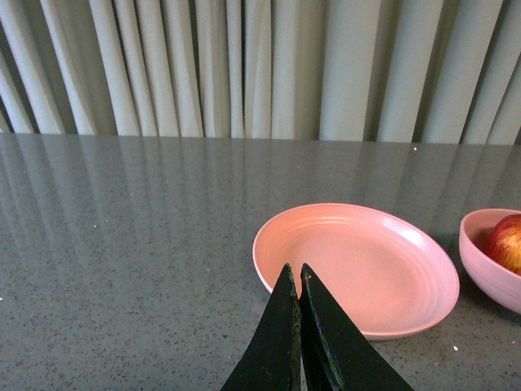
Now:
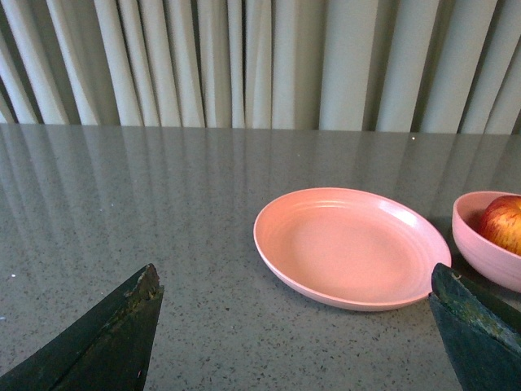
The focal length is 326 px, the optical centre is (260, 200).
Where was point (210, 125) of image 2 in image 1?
[208, 135]
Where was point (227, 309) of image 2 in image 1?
[225, 337]
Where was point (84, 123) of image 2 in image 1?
[80, 132]
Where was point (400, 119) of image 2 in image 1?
[402, 128]
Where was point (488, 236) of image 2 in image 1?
[497, 258]
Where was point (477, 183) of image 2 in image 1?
[482, 197]
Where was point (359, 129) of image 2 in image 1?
[360, 140]
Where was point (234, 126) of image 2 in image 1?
[233, 136]
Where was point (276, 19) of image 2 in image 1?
[276, 28]
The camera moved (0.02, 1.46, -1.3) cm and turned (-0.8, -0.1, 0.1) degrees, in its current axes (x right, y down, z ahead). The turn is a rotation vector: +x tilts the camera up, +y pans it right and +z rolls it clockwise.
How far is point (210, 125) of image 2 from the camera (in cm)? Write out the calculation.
In image 1: (208, 135)
Lens distortion: small
With the camera's turn undone = (208, 135) rotated by (0.8, 0.1, -0.1) degrees = (208, 130)
Disparity in y = 130 - 125 = 5 px, too small to triangulate
Depth ≈ 73.6 cm
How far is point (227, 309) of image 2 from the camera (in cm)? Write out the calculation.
In image 1: (225, 337)
Lens distortion: small
With the camera's turn undone = (225, 337) rotated by (0.8, 0.1, -0.1) degrees = (226, 332)
Disparity in y = 332 - 309 = 23 px
Pixels from centre = 332 - 200 = 132 px
Depth = (focal length * move down - pixels from centre * move ahead) / disparity = (326 * 1.46 - 132 * (-1.3)) / 23 = (475.96 - (-171.6)) / 23 = 647.56 / 23 = 28.2 cm
